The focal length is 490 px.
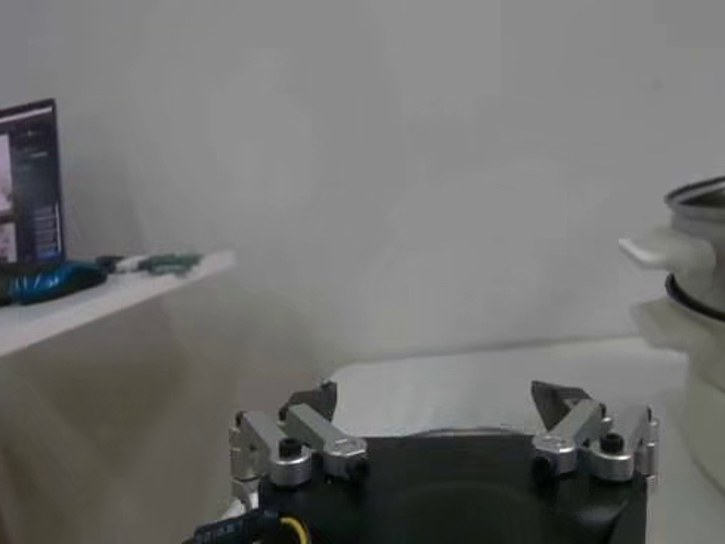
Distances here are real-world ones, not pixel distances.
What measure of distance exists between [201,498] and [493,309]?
64.0 centimetres

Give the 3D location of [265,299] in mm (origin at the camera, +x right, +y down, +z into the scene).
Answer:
(-151, 43, 786)

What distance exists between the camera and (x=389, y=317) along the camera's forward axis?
2.415 ft

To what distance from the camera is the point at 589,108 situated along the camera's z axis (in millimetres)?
597

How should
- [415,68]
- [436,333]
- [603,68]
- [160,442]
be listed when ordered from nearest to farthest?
[603,68], [415,68], [436,333], [160,442]

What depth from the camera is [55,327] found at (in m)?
0.418

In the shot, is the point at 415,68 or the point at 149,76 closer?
the point at 415,68

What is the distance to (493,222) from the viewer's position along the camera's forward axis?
66.4 centimetres

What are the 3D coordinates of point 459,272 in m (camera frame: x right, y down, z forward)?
(0.142, 0.001, 0.692)

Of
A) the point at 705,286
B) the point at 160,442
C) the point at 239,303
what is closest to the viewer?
the point at 705,286

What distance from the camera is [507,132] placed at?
63.3 centimetres

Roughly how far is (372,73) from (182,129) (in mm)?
306

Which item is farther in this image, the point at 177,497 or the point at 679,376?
the point at 177,497

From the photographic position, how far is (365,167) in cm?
69.7

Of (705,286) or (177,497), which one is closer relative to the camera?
(705,286)

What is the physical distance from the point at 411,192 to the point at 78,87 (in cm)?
54.5

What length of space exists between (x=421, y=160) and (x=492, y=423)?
36.4 centimetres

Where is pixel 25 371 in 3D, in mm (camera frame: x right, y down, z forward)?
(-617, 184, 952)

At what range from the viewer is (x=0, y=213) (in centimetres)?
74.2

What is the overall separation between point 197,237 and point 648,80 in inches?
26.79

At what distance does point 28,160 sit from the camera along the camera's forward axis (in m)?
0.730

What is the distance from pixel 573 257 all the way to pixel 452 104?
0.267 meters

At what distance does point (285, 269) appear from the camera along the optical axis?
0.766 m
